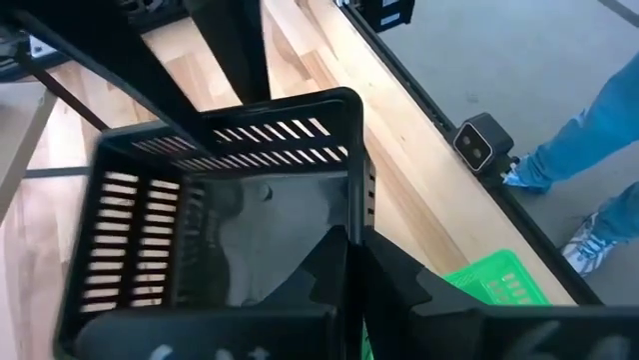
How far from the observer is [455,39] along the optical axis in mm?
1614

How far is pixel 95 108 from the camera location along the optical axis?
1.467 feet

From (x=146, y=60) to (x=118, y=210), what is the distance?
9.6 centimetres

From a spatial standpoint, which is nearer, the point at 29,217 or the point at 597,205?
the point at 29,217

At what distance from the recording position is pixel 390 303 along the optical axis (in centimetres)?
6.7

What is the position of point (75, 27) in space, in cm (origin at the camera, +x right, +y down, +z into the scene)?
(-6.4, -4.0, 8.3)

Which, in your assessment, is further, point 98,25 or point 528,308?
point 98,25

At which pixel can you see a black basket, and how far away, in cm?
(231, 230), 17.1 cm

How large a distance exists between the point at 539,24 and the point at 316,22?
1.684m

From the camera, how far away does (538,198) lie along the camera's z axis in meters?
1.140

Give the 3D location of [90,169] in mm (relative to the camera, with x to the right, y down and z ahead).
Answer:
(-112, -7, 155)

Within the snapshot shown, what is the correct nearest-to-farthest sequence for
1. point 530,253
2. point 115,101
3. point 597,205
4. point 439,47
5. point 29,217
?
1. point 530,253
2. point 29,217
3. point 115,101
4. point 597,205
5. point 439,47

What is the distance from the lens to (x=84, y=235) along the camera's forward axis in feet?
0.496

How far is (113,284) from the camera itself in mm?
160

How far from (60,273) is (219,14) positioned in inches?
14.65

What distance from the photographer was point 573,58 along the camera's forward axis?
1.515 metres

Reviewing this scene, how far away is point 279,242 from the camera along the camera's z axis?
160 mm

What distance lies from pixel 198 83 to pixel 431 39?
1.494m
